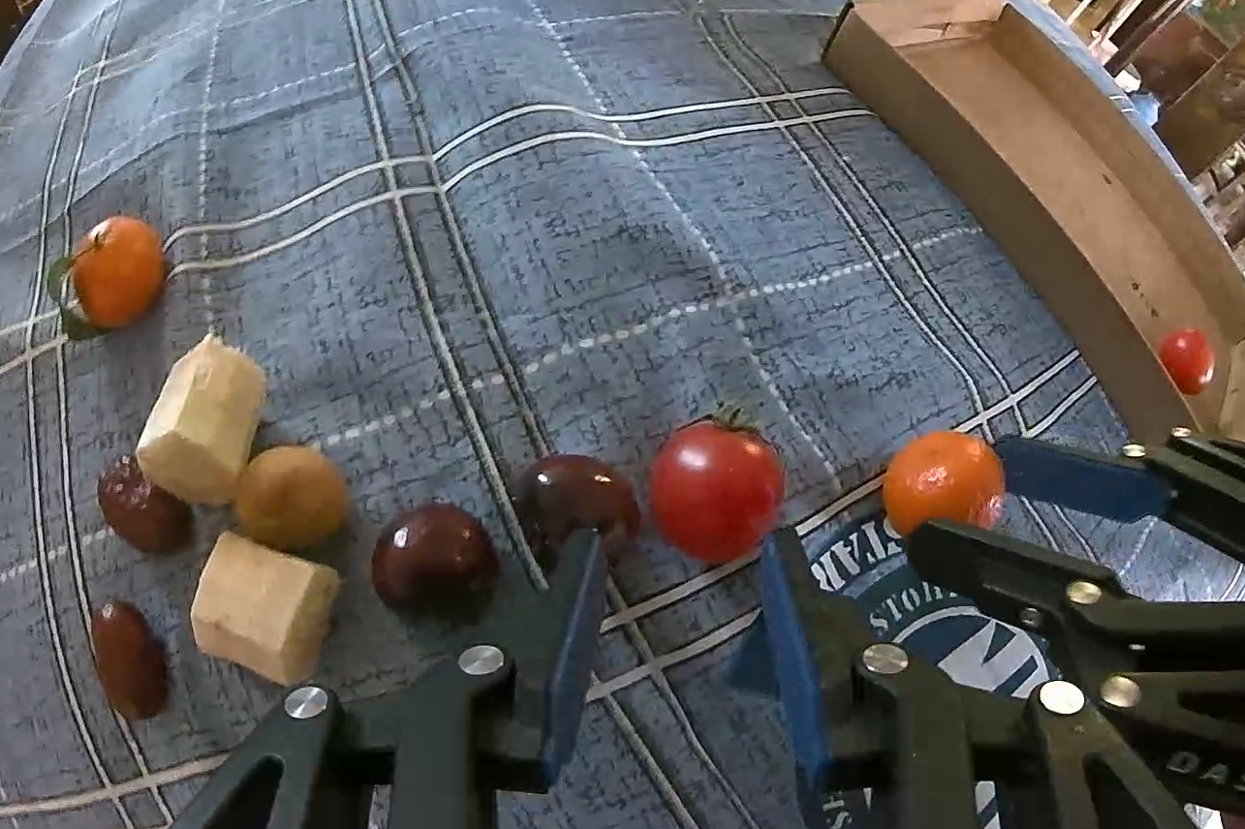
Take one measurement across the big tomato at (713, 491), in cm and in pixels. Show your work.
Physical span ≈ 3.4 cm
Edge pixels: (675, 549), (754, 430)
Span in the image = sqrt((754 - 675)^2 + (549 - 430)^2) = 143 px
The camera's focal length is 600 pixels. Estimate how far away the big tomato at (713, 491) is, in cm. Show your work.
Depth = focal length * physical span / span in the image = 600 * 3.4 / 143 = 14.3 cm
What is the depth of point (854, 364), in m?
0.186
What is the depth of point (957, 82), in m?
0.288
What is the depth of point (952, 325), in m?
0.207
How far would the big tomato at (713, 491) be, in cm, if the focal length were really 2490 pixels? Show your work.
Depth = focal length * physical span / span in the image = 2490 * 3.4 / 143 = 59.2 cm
